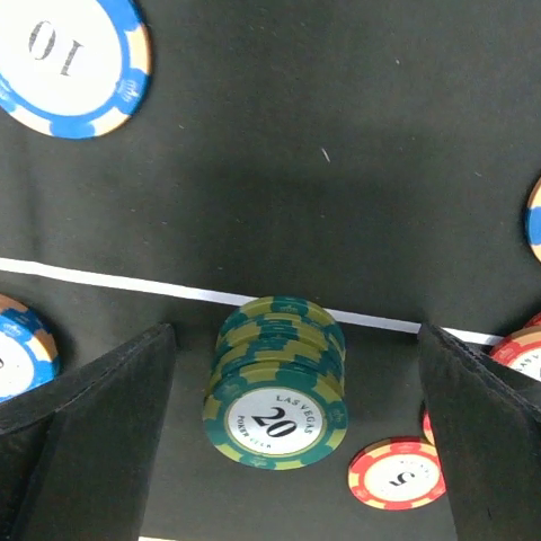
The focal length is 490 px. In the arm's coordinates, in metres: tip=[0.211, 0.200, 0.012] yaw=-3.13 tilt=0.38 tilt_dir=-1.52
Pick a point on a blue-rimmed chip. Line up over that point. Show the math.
Blue-rimmed chip: pixel (56, 51)
Spot straight below the gripper: (293, 363)
Error right in the image ≈ -0.051 m
Error up in the image ≈ 0.087 m
Image right, in the arm's axes = (cos(yaw), sin(yaw)) = (cos(-3.13), sin(-3.13)) = (-1.000, -0.012)
Image up, in the arm's axes = (-sin(yaw), cos(yaw)) = (0.012, -1.000)
Move = error right · image right + error up · image up = -0.051 · (-1.000, -0.012) + 0.087 · (0.012, -1.000) = (0.052, -0.086) m
Target = tip + move = (0.211, 0.200) + (0.052, -0.086) = (0.263, 0.114) m
Distance to move = √(0.052² + (-0.086)²) = 0.100 m
Already lined up (within 0.02 m)? 0.100 ≥ 0.02, so no
